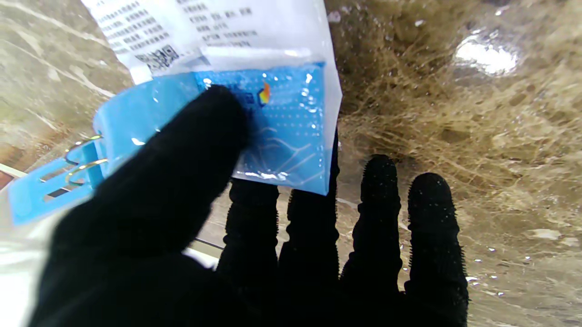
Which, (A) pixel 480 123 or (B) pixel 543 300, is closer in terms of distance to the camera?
(A) pixel 480 123

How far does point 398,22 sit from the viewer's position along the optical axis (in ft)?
0.286

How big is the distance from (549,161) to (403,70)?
7.9cm

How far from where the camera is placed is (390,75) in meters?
0.102

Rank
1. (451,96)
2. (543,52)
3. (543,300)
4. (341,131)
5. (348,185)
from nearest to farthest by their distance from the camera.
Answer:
(543,52) < (451,96) < (341,131) < (348,185) < (543,300)

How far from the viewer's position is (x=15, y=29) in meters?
0.157

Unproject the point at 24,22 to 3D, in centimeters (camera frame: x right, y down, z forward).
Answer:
(-16.8, -9.0, 15.1)

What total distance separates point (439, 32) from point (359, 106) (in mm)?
42

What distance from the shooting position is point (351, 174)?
0.158 m

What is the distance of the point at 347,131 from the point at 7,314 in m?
0.598

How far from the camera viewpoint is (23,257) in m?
0.428

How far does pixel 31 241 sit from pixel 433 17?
0.665 meters

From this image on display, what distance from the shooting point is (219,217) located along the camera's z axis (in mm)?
304

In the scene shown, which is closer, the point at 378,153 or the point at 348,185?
the point at 378,153

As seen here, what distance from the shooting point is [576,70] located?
0.267 feet

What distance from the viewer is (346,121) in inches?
5.00

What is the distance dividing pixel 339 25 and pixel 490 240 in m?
0.170

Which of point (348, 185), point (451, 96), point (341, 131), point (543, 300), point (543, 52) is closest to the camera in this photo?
point (543, 52)

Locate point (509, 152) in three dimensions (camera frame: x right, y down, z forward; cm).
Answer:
(9.8, -0.7, 11.2)

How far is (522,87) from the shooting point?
0.298 feet

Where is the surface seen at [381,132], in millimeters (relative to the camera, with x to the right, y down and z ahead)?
(44, -18, 125)

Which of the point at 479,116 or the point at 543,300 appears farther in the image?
the point at 543,300

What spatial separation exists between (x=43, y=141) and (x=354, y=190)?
357 millimetres
